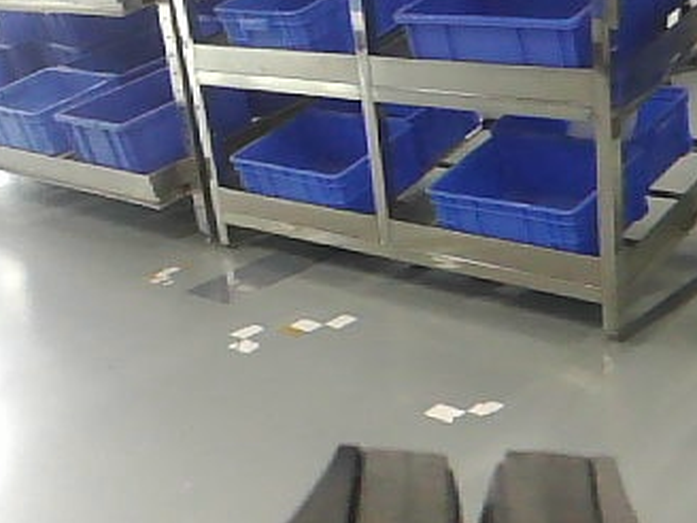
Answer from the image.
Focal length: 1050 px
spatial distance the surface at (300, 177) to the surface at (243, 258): 0.3 m.
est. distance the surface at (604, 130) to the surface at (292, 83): 0.8 m.
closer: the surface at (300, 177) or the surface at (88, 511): The surface at (88, 511).
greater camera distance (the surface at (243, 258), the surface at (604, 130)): The surface at (243, 258).
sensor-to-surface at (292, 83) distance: 2.5 m.
